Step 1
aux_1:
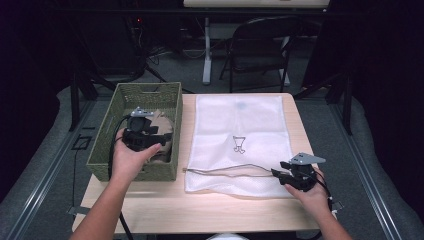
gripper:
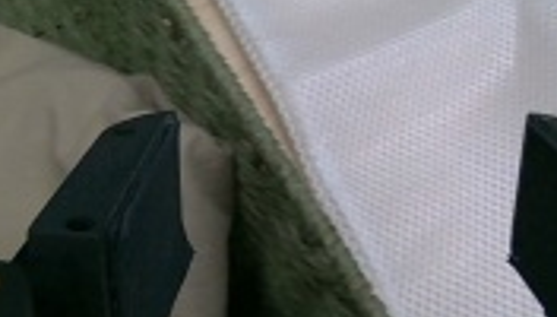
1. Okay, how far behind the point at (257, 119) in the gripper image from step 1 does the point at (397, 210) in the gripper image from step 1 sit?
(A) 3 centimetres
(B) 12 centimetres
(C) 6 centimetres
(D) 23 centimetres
B
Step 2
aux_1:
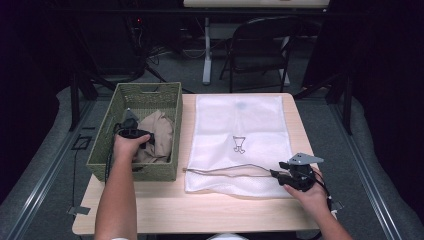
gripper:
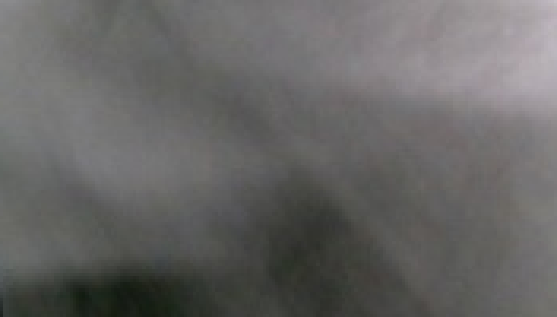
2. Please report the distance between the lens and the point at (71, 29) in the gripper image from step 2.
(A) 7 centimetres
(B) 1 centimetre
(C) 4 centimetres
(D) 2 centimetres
A
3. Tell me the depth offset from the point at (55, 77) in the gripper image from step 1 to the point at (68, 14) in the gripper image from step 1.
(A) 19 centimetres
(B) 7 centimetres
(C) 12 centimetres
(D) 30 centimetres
C
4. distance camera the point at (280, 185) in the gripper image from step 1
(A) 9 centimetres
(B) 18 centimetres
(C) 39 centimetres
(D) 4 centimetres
B
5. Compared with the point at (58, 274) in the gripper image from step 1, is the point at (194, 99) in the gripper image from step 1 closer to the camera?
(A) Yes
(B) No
B
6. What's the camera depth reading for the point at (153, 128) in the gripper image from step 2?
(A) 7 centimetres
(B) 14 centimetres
A
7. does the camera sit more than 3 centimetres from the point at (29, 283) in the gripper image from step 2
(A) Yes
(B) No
A
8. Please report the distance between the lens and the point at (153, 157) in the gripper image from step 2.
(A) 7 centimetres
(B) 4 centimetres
A
